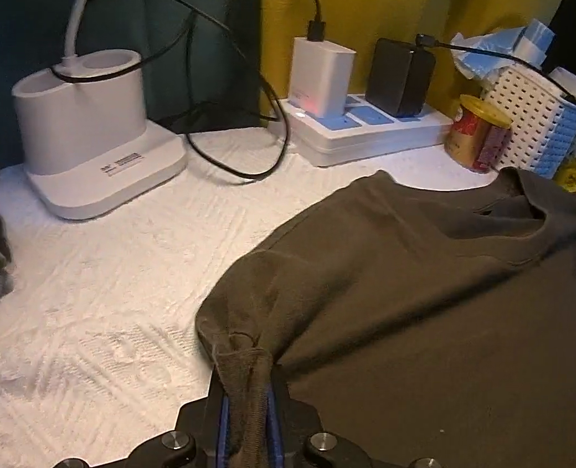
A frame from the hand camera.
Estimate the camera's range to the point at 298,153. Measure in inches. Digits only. 9.9
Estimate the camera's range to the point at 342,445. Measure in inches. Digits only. 2.8
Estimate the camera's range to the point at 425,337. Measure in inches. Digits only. 5.8
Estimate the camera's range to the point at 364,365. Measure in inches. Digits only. 5.2
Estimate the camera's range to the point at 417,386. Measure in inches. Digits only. 5.1
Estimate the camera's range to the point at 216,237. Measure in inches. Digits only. 6.9
